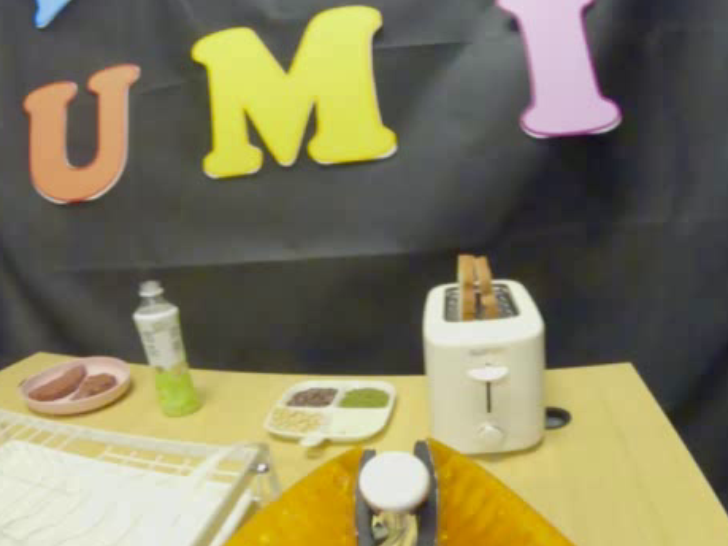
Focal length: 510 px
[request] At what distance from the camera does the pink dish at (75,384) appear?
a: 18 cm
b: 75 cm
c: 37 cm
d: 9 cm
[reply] b: 75 cm
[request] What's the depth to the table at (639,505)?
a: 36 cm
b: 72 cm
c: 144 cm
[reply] a: 36 cm
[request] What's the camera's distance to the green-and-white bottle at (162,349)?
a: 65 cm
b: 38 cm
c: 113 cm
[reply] a: 65 cm
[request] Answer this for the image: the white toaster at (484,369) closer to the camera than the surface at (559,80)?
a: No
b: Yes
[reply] b: Yes
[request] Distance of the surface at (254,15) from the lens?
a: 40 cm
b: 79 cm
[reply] b: 79 cm
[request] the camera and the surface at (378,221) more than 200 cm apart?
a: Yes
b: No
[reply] b: No
